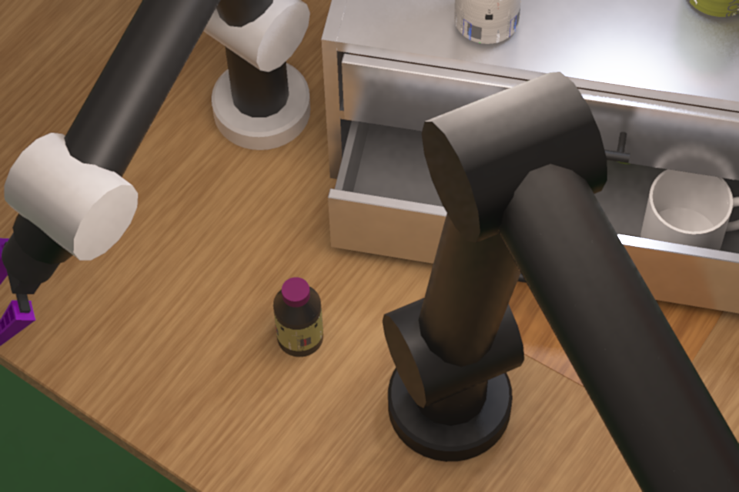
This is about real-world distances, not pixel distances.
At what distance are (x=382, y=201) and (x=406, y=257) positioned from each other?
0.104 m

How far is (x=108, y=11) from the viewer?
7.428 ft

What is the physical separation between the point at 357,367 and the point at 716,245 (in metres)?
0.421

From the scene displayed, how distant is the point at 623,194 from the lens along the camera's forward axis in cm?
208.6

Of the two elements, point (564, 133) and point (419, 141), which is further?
point (419, 141)

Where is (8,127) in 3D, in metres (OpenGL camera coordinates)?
(-0.437, 0.144, -2.174)

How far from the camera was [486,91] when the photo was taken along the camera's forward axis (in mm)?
1901

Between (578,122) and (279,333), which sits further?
(279,333)

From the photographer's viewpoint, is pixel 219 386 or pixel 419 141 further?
pixel 419 141

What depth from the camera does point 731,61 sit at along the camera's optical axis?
187.7 cm

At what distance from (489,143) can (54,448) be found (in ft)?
5.792

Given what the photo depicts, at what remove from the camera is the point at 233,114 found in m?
2.135

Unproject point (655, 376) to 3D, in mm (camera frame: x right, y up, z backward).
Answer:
(208, -95, -1307)

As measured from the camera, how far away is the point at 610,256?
1.347 meters

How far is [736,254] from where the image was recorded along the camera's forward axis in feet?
6.301

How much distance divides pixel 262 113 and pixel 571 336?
0.862m

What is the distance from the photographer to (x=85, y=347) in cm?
201.5
